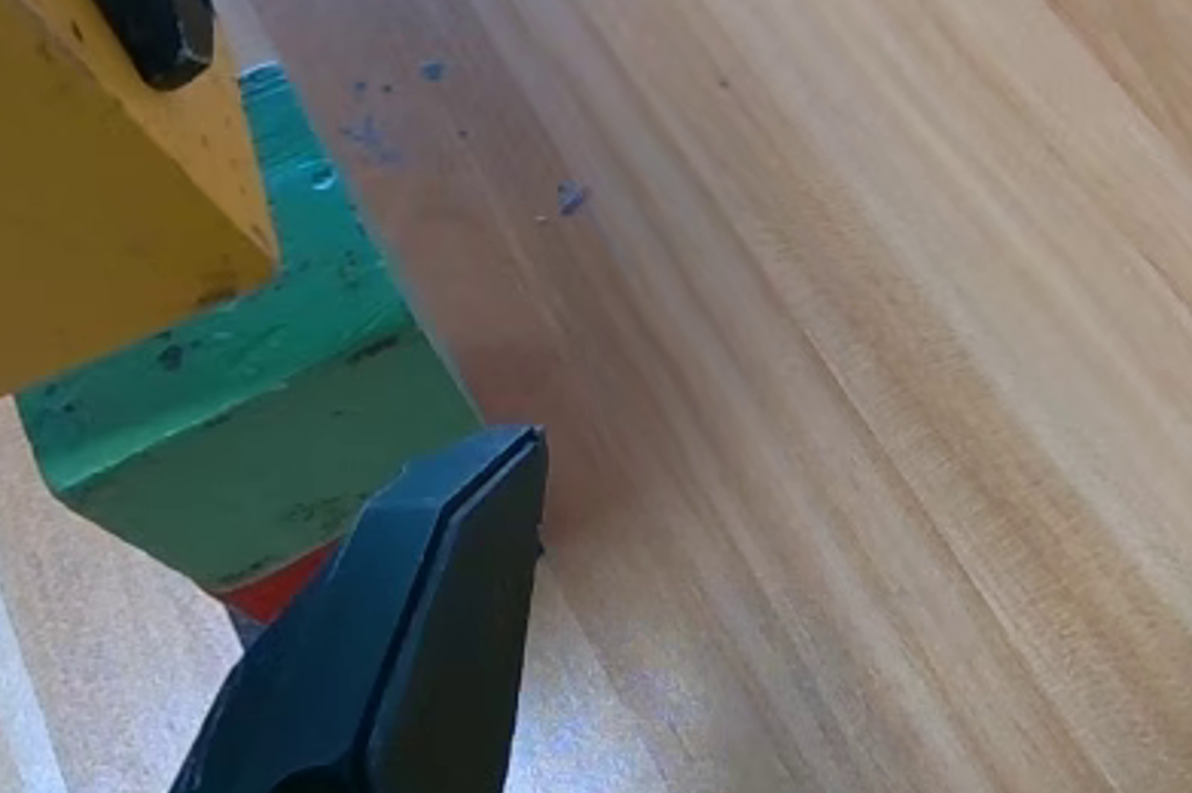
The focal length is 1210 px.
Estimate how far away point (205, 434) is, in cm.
12.3
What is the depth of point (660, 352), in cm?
21.0
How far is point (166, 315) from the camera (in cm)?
10.0
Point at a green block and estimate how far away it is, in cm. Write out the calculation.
Position in the image: (233, 437)
Opposite edges: (34, 453), (380, 255)
Apparent span = √((380 − 34)² + (453 − 255)²) = 399 px
Physical span ≈ 3.9 cm
Depth = focal length × physical span ÷ apparent span = 1210 × 3.9 ÷ 399 = 11.8 cm
